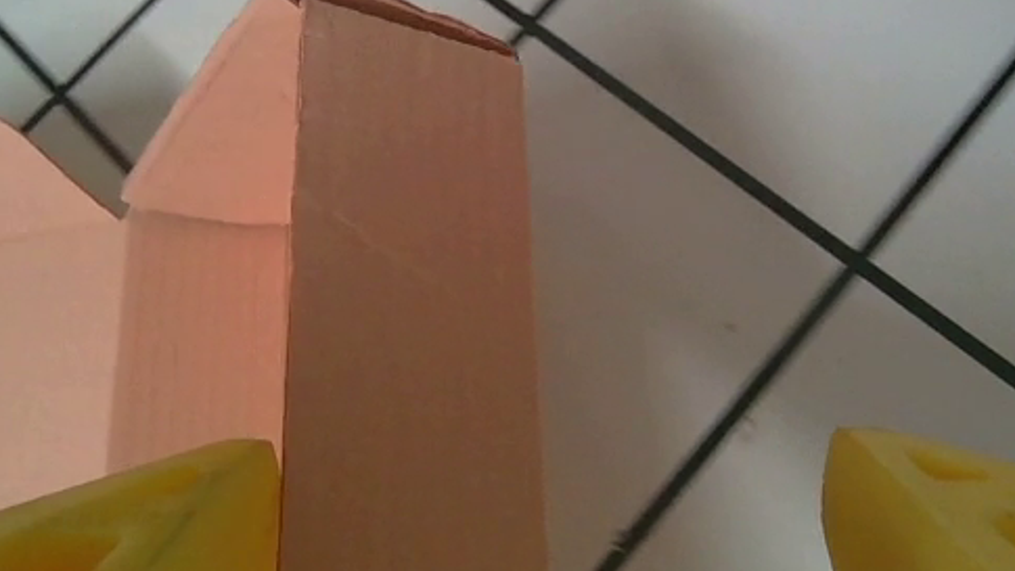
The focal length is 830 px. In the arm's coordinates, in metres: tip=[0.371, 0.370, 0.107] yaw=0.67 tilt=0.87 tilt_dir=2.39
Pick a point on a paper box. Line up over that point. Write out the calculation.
Paper box: at (356, 333)
Where the gripper would land: (557, 480)
Offset right in the image ≈ -0.021 m
Offset up in the image ≈ 0.015 m
Image right, in the arm's axes = (cos(yaw), sin(yaw)) = (cos(0.67), sin(0.67)) = (0.784, 0.621)
Image up, in the arm's axes = (-sin(yaw), cos(yaw)) = (-0.621, 0.784)
Move = offset right × image right + offset up × image up = -0.021 × (0.784, 0.621) + 0.015 × (-0.621, 0.784) = (-0.026, -0.001) m
New position = tip + move = (0.371, 0.370) + (-0.026, -0.001) = (0.345, 0.369) m
Distance to move = √((-0.026)² + (-0.001)²) = 0.026 m
Lined up before the move (within 0.02 m)? 0.026 ≥ 0.02, so no
